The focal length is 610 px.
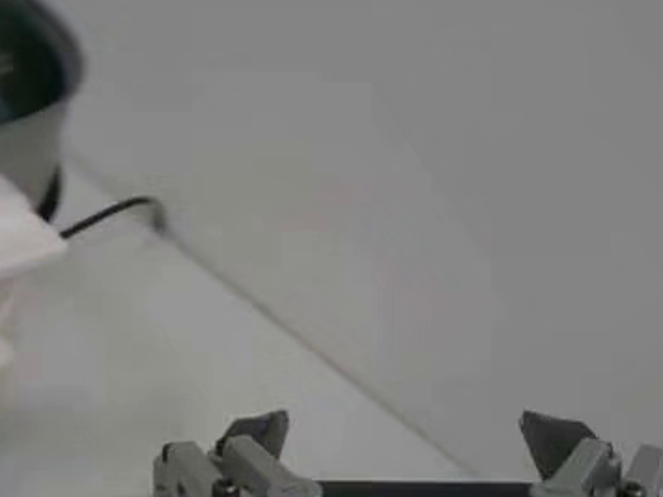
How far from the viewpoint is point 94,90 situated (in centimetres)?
53.2

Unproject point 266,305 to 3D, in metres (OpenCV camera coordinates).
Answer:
(-0.054, 0.048, 0.518)

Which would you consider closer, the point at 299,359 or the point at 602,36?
the point at 602,36

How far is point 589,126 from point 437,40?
4.83 inches

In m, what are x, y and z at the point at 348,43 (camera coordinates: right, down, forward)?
(0.014, -0.152, 0.464)

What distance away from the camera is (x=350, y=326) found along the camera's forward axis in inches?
20.80

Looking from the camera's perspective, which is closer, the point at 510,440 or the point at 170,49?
the point at 510,440

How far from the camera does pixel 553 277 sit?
414mm

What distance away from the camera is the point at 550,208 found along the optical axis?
410mm

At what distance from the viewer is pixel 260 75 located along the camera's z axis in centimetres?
50.5

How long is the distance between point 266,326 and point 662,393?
29.7 cm

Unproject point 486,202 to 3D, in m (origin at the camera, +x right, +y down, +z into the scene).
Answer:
(0.113, -0.033, 0.440)

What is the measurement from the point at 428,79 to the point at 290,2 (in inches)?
4.92

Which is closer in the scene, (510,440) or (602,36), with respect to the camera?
(602,36)

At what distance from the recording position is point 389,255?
0.495 metres

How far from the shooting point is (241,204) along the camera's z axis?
0.533 m

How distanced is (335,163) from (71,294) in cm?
21.6

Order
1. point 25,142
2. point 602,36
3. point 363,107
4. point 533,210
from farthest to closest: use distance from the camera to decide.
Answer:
point 363,107
point 533,210
point 602,36
point 25,142

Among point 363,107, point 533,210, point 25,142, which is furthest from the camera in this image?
point 363,107

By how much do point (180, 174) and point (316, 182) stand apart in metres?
0.124

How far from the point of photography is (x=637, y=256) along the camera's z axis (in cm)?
37.3

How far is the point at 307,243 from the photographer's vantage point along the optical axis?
1.723ft

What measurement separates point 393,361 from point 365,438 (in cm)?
7.4
